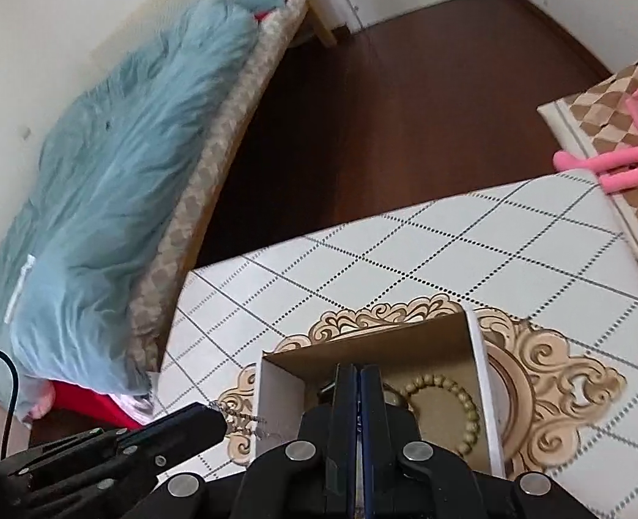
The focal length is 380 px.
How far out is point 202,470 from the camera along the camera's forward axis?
35.9 centimetres

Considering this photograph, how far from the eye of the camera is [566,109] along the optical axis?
632mm

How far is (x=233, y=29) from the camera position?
1.09 m

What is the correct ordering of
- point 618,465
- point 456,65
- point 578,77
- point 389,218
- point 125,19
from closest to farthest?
point 618,465
point 389,218
point 578,77
point 456,65
point 125,19

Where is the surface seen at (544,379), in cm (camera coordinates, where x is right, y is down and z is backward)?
(17.5, 9.3, -24.6)

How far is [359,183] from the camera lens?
1187mm

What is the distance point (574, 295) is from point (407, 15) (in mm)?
2192

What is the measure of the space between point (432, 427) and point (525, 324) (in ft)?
0.38

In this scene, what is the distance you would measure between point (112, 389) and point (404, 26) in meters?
2.12

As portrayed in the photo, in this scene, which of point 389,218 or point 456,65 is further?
point 456,65

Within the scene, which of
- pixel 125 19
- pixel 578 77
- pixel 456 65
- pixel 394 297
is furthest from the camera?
pixel 125 19

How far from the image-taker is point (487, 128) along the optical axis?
41.33 inches

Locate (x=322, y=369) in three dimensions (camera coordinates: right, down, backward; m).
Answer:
(0.002, 0.098, -0.326)

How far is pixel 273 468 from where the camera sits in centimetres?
7.0

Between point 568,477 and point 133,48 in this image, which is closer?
point 568,477

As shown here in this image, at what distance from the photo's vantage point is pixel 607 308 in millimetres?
243

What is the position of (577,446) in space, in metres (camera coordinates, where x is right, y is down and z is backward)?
(0.187, 0.136, -0.203)

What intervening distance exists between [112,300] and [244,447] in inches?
13.41

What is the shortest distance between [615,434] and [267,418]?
27.6 cm

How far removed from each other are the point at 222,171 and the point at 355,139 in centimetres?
63.8

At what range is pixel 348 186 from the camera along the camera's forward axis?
1.20 m

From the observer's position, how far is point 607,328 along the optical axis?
0.771ft

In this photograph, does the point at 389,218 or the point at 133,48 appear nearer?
the point at 389,218
